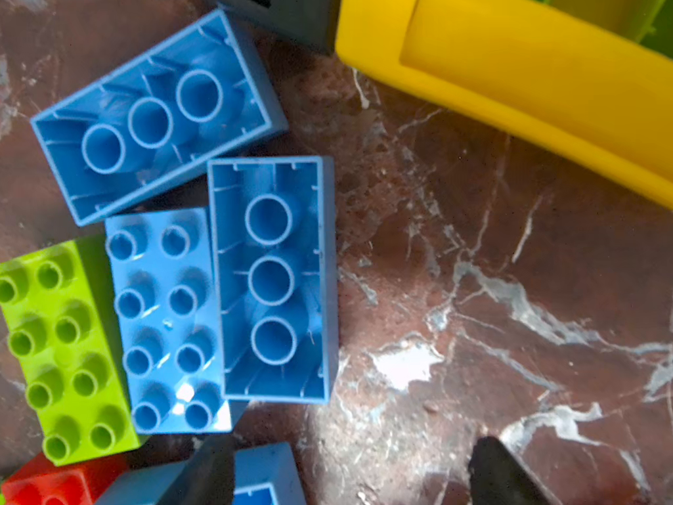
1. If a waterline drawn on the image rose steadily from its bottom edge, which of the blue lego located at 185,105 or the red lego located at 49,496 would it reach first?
The red lego
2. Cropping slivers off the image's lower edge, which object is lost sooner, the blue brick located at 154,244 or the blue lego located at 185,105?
The blue brick
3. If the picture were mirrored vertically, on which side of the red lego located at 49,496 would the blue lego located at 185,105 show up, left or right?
Right
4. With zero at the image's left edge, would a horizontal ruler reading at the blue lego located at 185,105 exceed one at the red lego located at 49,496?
Yes
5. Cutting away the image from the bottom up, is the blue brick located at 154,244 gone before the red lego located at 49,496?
No
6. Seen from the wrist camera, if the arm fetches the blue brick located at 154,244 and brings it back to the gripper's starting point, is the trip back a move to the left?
No
